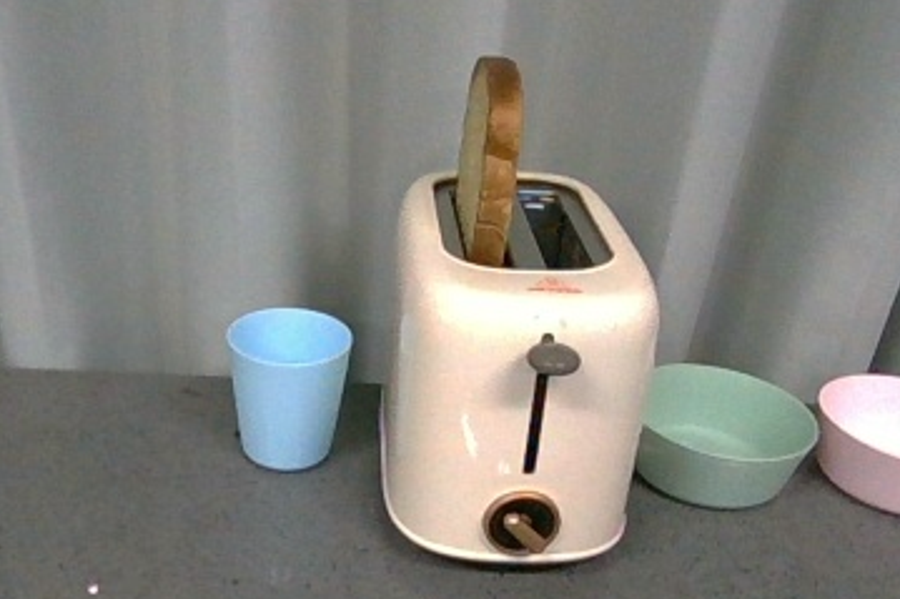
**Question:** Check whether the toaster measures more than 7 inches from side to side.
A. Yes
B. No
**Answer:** B

